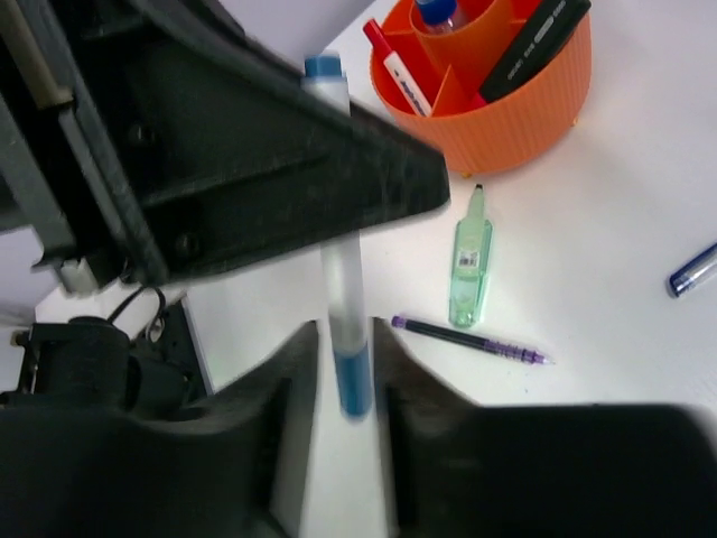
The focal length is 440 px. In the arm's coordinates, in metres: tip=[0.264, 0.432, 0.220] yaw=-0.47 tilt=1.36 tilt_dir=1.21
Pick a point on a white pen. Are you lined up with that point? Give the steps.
White pen: pixel (342, 279)
Going straight down, the gripper lands at: (345, 329)
Offset right in the picture ≈ 0.011 m
Offset up in the picture ≈ 0.008 m
Picture right, in the arm's axes = (cos(yaw), sin(yaw)) = (cos(-0.47), sin(-0.47)) = (0.892, -0.453)
Picture up, in the arm's axes = (-sin(yaw), cos(yaw)) = (0.453, 0.892)
Move = offset right × picture right + offset up × picture up = 0.011 × (0.892, -0.453) + 0.008 × (0.453, 0.892) = (0.013, 0.002) m
New position = tip + move = (0.264, 0.432) + (0.013, 0.002) = (0.277, 0.434) m
Distance to move = √(0.013² + 0.002²) = 0.013 m
Lined up (within 0.02 m)? 0.013 < 0.02, so yes
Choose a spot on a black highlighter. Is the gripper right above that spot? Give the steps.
Black highlighter: pixel (532, 40)
Going straight down, the gripper lands at: (345, 329)
Offset right in the picture ≈ 0.082 m
Offset up in the picture ≈ 0.179 m
Picture right, in the arm's axes = (cos(yaw), sin(yaw)) = (cos(-0.47), sin(-0.47)) = (0.892, -0.453)
Picture up, in the arm's axes = (-sin(yaw), cos(yaw)) = (0.453, 0.892)
Move = offset right × picture right + offset up × picture up = 0.082 × (0.892, -0.453) + 0.179 × (0.453, 0.892) = (0.154, 0.123) m
New position = tip + move = (0.264, 0.432) + (0.154, 0.123) = (0.418, 0.555) m
Distance to move = √(0.154² + 0.123²) = 0.197 m
Lined up (within 0.02 m)? 0.197 ≥ 0.02, so no
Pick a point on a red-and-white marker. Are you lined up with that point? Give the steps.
Red-and-white marker: pixel (393, 71)
Going straight down, the gripper lands at: (345, 329)
Offset right in the picture ≈ -0.013 m, after correcting for the viewing angle (in raw pixels, the point is right of the landing spot)
Offset up in the picture ≈ 0.230 m
Picture right, in the arm's axes = (cos(yaw), sin(yaw)) = (cos(-0.47), sin(-0.47)) = (0.892, -0.453)
Picture up, in the arm's axes = (-sin(yaw), cos(yaw)) = (0.453, 0.892)
Move = offset right × picture right + offset up × picture up = -0.013 × (0.892, -0.453) + 0.230 × (0.453, 0.892) = (0.093, 0.211) m
New position = tip + move = (0.264, 0.432) + (0.093, 0.211) = (0.357, 0.643) m
Distance to move = √(0.093² + 0.211²) = 0.231 m
Lined up (within 0.02 m)? 0.231 ≥ 0.02, so no
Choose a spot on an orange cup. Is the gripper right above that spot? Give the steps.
Orange cup: pixel (527, 100)
Going straight down, the gripper lands at: (345, 329)
Offset right in the picture ≈ 0.071 m
Offset up in the picture ≈ 0.163 m
Picture right, in the arm's axes = (cos(yaw), sin(yaw)) = (cos(-0.47), sin(-0.47)) = (0.892, -0.453)
Picture up, in the arm's axes = (-sin(yaw), cos(yaw)) = (0.453, 0.892)
Move = offset right × picture right + offset up × picture up = 0.071 × (0.892, -0.453) + 0.163 × (0.453, 0.892) = (0.137, 0.113) m
New position = tip + move = (0.264, 0.432) + (0.137, 0.113) = (0.401, 0.545) m
Distance to move = √(0.137² + 0.113²) = 0.178 m
Lined up (within 0.02 m)? 0.178 ≥ 0.02, so no
